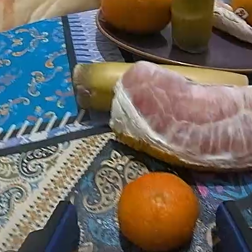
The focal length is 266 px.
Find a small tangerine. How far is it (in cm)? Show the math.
Position in the image: (157, 211)
Edge pixels: (117, 208), (198, 216)
Size in the image = √((198 − 117)² + (216 − 208)²) = 81 px
Physical size ≈ 3.5 cm
Depth = focal length × physical size ÷ size in the image = 266 × 3.5 ÷ 81 = 11.5 cm
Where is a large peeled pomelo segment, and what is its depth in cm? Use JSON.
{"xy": [203, 122], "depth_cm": 13.7}
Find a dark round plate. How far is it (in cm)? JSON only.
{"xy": [233, 55], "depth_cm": 21.9}
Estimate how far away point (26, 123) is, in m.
0.17
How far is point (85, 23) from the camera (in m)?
0.26
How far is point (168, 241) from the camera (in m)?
0.10
